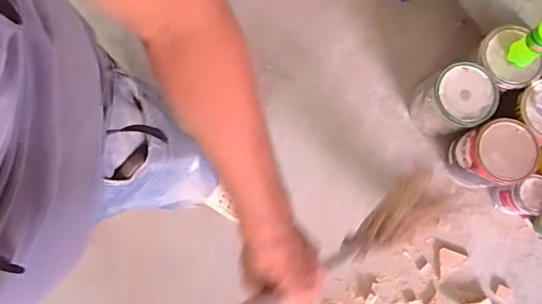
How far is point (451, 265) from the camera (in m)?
1.331
